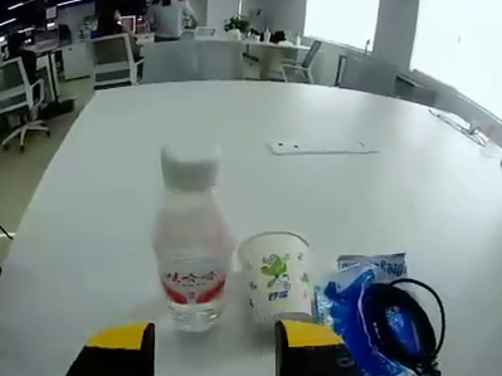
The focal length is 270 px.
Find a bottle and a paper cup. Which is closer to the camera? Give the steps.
Bottle: pixel (191, 240), depth ≈ 15.2 cm
Paper cup: pixel (276, 257), depth ≈ 22.8 cm
Depths: 15.2 < 22.8
Answer: bottle
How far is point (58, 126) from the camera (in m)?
2.52
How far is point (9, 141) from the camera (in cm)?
229.6
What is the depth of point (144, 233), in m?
0.33
